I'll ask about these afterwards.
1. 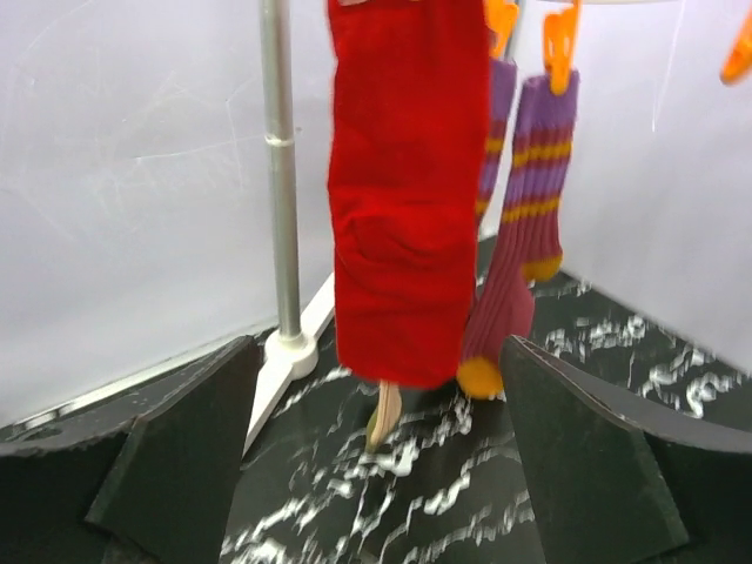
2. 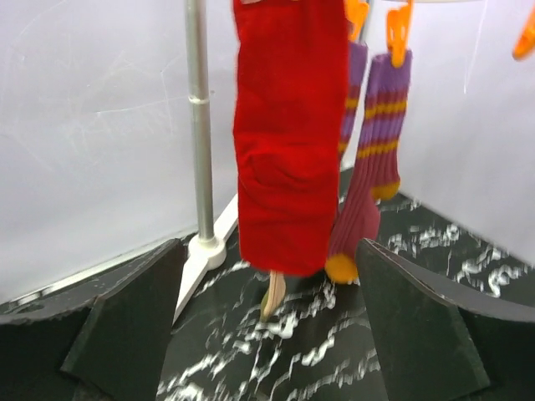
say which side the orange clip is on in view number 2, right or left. right
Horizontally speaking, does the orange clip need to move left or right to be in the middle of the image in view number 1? left
